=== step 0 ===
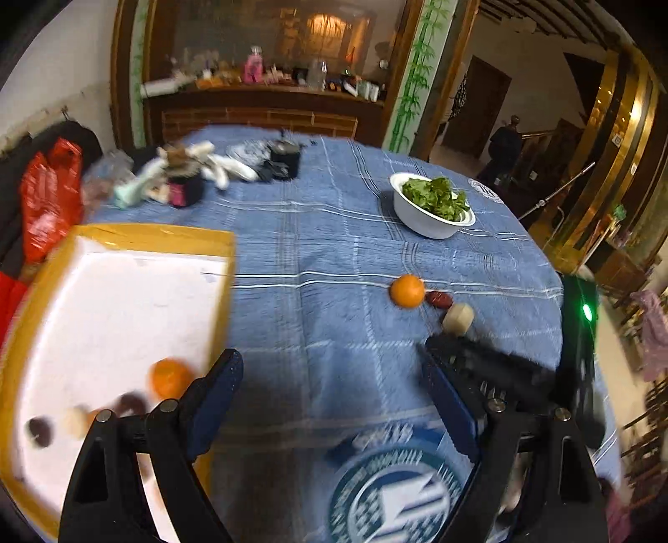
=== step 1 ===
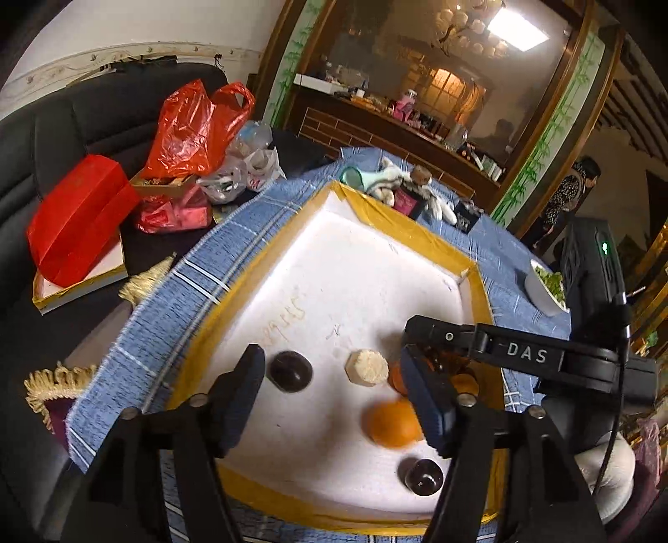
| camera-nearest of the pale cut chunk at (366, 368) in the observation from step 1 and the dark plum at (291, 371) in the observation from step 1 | the dark plum |
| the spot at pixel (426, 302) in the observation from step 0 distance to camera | 282 mm |
